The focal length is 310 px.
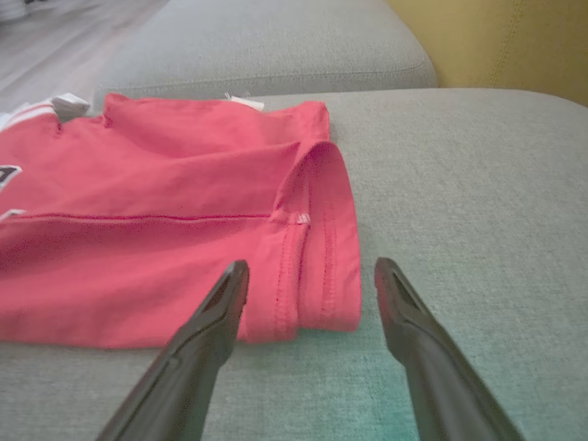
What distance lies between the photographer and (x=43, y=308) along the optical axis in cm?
13.7

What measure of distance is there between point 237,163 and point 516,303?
0.155 metres

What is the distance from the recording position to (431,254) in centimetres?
16.4

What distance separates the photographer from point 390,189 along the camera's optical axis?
0.660 ft

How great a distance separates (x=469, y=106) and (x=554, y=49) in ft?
0.756

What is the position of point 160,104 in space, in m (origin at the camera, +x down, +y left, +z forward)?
(-0.085, 0.098, 0.241)

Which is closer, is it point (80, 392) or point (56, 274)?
point (80, 392)

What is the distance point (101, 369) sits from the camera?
13.1cm

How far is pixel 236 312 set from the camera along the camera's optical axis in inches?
3.56

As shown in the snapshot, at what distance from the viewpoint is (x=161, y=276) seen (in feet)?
0.472

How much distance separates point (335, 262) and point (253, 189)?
0.197ft

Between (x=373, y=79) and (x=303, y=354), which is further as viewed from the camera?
(x=373, y=79)

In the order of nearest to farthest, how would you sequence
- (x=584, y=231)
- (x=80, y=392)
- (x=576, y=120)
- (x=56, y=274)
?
(x=80, y=392) < (x=56, y=274) < (x=584, y=231) < (x=576, y=120)

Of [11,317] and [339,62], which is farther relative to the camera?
[339,62]

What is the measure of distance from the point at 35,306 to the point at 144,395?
4.47 inches

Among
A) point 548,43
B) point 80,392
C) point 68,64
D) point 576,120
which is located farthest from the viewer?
point 68,64

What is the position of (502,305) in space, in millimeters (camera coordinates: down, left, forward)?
(40, -100, 141)

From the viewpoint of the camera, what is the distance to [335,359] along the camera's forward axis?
0.422ft

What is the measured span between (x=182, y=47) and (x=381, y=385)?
1.821ft

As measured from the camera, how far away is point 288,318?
12.4 centimetres

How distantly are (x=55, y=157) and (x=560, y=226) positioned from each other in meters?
0.340

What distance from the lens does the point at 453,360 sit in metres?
0.066

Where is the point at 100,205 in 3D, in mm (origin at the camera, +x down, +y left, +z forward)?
(-7, 94, 156)
